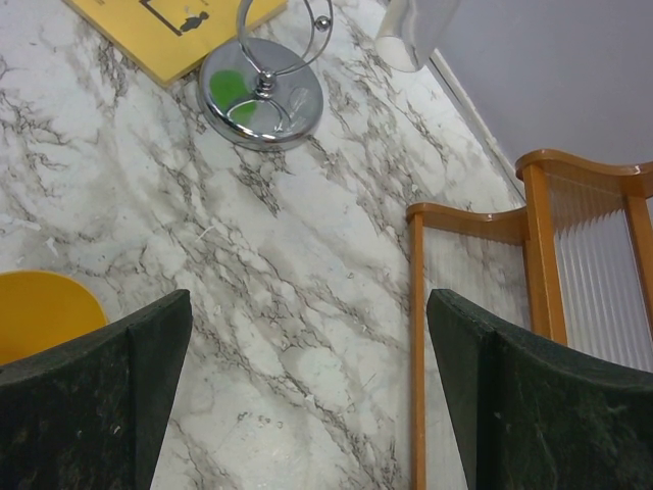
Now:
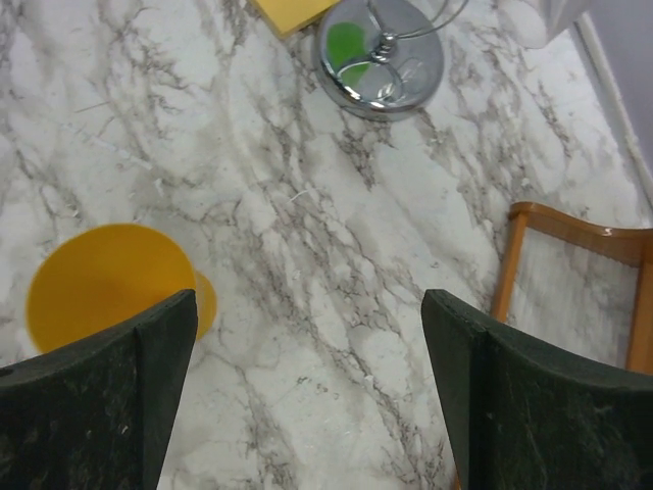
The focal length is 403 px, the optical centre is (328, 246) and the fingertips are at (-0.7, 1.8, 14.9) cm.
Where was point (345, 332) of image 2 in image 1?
[277, 357]
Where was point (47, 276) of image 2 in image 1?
out of view
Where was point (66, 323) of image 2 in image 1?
out of view
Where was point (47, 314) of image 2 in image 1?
out of view
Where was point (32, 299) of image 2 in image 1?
out of view
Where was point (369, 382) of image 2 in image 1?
[311, 402]
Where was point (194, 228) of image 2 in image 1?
[99, 282]
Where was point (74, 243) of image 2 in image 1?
out of view
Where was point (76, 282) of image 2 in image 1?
out of view
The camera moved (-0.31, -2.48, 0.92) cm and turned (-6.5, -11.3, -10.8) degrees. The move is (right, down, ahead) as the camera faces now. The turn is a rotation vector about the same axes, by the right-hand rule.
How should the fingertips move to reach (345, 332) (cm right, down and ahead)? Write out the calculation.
Same point in image 1: (277, 357)
Lens distortion: small
Corrected for the turn = (277, 357) rotated by (6.5, 11.3, 10.8) degrees = (342, 305)
Disparity in y = 305 - 332 = -27 px
Pixels from centre = 305 - 246 = 59 px
Depth = (focal length * move down - pixels from centre * move ahead) / disparity = (403 * (-2.48) - 59 * 0.92) / (-27) = (-999.44 - 54.28) / (-27) = -1053.72 / (-27) = 39.0 cm
Right of the camera = (x - centre x) * depth / focal length = (345 - 328) * 39.0 / 403 = 1.6 cm
Down from the camera = (y - centre y) * depth / focal length = (332 - 246) * 39.0 / 403 = 8.3 cm
Offset = (right, down, depth) - fingertips = (1.6, 8.3, 39.0) - (-0.7, 1.8, 14.9) = (2.3, 6.5, 24.1) cm
Is that point where the fingertips would close? no
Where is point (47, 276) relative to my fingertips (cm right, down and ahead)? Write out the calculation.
Same point in image 1: out of view, so can't triangulate
Depth by eye ≈ 20.8 cm
Right of the camera ≈ -14.7 cm
Down from the camera ≈ 1.5 cm
Offset = (right, down, depth) - fingertips = (-14.7, 1.5, 20.8) - (-0.7, 1.8, 14.9) = (-14.0, -0.3, 5.9) cm
Is that point where the fingertips would close? no
